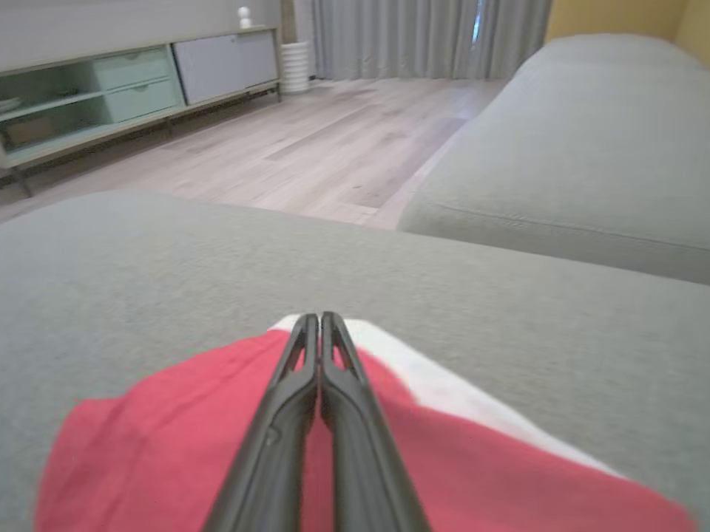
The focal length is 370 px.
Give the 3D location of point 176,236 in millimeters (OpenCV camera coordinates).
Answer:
(-159, -26, 312)

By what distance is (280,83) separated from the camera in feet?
9.35

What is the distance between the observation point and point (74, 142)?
1581mm

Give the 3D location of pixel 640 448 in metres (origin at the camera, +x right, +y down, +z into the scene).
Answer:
(0.107, 0.068, 0.139)

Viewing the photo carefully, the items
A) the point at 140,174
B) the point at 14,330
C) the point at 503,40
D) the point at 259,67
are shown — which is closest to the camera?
the point at 14,330

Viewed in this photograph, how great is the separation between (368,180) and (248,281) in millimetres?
1228

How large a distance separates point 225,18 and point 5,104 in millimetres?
1662

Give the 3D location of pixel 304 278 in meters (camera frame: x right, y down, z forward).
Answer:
(-0.034, 0.009, 0.243)

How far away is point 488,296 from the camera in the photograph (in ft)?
0.74

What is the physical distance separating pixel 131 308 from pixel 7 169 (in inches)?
83.82

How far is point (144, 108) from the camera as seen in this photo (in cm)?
186.3

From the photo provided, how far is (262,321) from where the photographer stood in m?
0.20

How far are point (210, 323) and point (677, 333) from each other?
0.25 metres

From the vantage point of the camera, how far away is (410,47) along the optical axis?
3245mm

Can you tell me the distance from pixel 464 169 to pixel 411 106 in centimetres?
215.7

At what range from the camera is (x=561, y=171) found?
44.8 centimetres

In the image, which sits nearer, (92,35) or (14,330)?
(14,330)

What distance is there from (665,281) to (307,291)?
0.760 feet

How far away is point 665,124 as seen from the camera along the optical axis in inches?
21.80

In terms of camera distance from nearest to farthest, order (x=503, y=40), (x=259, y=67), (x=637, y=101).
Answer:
(x=637, y=101) < (x=259, y=67) < (x=503, y=40)

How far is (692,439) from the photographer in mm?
142

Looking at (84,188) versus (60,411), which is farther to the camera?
(84,188)
